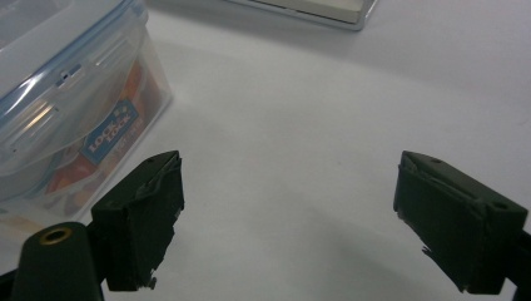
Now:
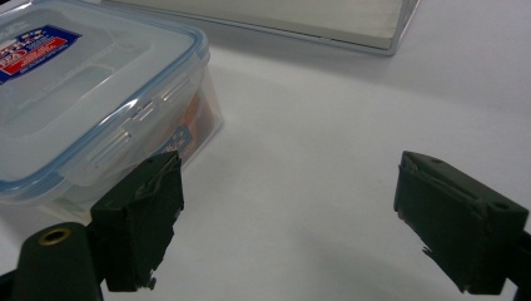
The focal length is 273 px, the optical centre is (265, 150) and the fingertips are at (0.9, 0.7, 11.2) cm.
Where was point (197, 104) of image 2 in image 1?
[139, 74]
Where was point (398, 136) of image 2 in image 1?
[372, 119]
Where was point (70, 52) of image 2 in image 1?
out of view
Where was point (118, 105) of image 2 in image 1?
[35, 70]
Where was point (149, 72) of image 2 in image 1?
[76, 30]
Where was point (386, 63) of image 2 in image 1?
[353, 39]
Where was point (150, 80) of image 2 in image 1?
[76, 39]
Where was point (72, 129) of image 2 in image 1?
out of view
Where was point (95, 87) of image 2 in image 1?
[5, 47]
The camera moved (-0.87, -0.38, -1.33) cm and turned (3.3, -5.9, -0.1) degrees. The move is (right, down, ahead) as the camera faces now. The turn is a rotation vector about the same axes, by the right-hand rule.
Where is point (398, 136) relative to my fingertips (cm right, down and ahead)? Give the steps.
Match in image 1: (372, 119)
Lens distortion: small
With the camera's turn undone = (372, 119) rotated by (-3.3, 5.9, 0.1) degrees = (405, 134)
Parallax in x = 405 - 398 = 7 px, too small to triangulate
Depth by eye ≈ 18.1 cm
Right of the camera = (x - centre x) * depth / focal length = (398 - 265) * 18.1 / 273 = 8.8 cm
Down from the camera = (y - centre y) * depth / focal length = (136 - 150) * 18.1 / 273 = -0.9 cm
Offset = (right, down, depth) - fingertips = (8.8, -0.9, 18.1) - (0.9, 0.7, 11.2) = (7.9, -1.6, 6.9) cm
Between the fingers? no
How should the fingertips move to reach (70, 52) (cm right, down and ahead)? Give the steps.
Match in image 1: out of view, so can't triangulate
Depth by eye ≈ 15.6 cm
Right of the camera = (x - centre x) * depth / focal length = (70 - 265) * 15.6 / 273 = -11.1 cm
Down from the camera = (y - centre y) * depth / focal length = (52 - 150) * 15.6 / 273 = -5.6 cm
Offset = (right, down, depth) - fingertips = (-11.1, -5.6, 15.6) - (0.9, 0.7, 11.2) = (-12.0, -6.3, 4.4) cm
Between the fingers? no
